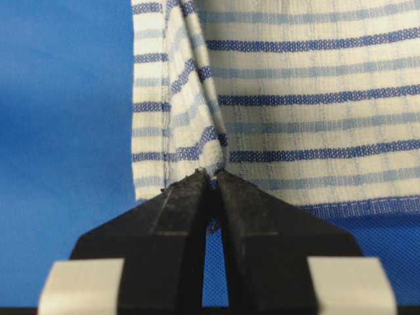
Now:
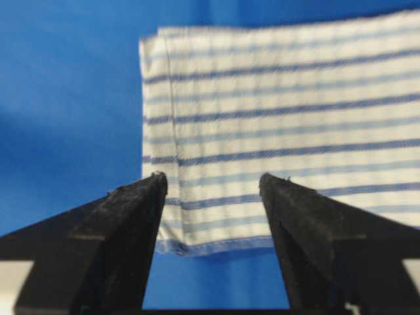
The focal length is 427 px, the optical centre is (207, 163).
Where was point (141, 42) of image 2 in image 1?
out of view
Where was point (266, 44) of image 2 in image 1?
out of view
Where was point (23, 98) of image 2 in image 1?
out of view
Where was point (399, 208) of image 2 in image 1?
out of view
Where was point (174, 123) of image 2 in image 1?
[159, 61]
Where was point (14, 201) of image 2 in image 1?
out of view
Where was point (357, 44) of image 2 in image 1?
out of view
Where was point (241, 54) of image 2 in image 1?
out of view
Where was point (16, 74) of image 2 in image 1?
out of view
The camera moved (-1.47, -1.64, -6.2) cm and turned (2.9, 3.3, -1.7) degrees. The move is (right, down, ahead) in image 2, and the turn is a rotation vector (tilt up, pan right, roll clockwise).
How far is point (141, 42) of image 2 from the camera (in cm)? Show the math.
In image 1: out of view, so can't triangulate
Depth by eye: about 30.1 cm
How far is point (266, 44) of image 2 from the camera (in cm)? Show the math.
In image 1: out of view, so can't triangulate
Depth by eye: about 29.1 cm
